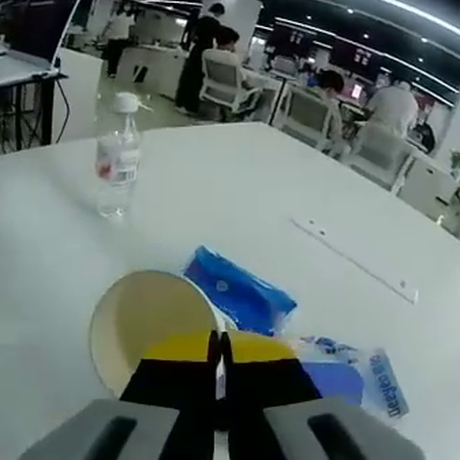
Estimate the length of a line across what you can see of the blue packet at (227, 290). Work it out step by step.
True size ≈ 12.7 cm
Endpoints: (187, 267), (283, 323)
Apparent size = √((283 − 187)² + (323 − 267)²) = 111 px
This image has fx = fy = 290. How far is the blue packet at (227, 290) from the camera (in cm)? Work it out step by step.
Depth = focal length × true size ÷ apparent size = 290 × 12.7 ÷ 111 = 33.2 cm
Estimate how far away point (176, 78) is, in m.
4.146
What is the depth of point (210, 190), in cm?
56.0
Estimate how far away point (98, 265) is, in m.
0.324
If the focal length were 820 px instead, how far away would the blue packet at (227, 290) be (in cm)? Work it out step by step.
Depth = focal length × true size ÷ apparent size = 820 × 12.7 ÷ 111 = 93.8 cm
